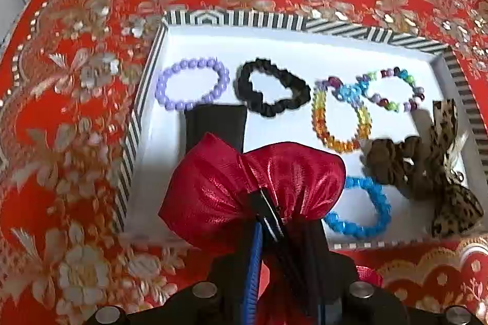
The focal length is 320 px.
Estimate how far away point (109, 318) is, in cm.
6.5
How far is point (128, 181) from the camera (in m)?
0.22
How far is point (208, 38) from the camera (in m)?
0.33
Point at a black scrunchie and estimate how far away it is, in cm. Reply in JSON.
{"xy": [253, 100], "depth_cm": 28.5}
